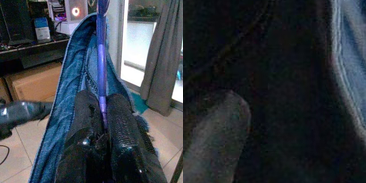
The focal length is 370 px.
camera range to pixel (197, 113) ... 9 centimeters
camera depth of pixel (222, 178) ... 8 centimeters
closer to viewer pixel (184, 162) vs pixel (235, 113) ... Pixel (184, 162)
